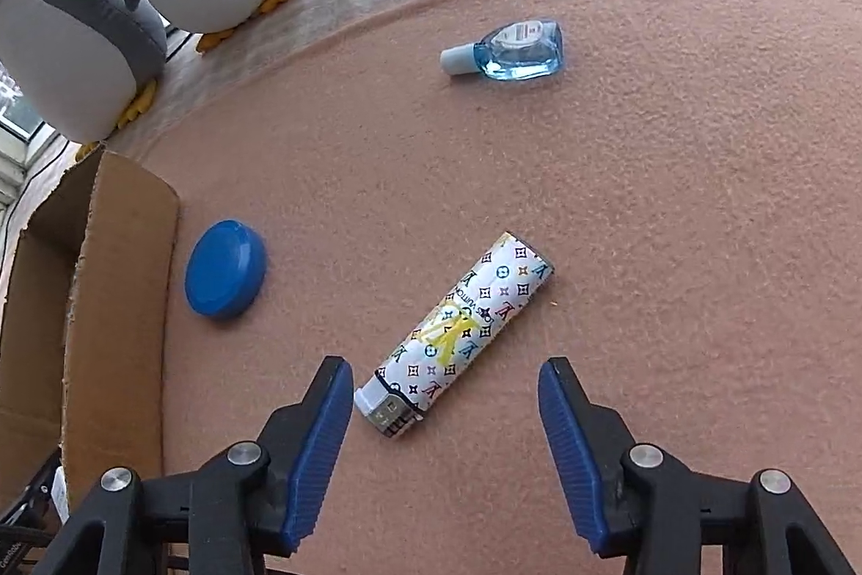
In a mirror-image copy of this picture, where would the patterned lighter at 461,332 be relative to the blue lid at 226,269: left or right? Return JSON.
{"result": "left"}

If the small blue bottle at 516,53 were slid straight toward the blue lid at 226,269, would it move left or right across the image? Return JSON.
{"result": "left"}

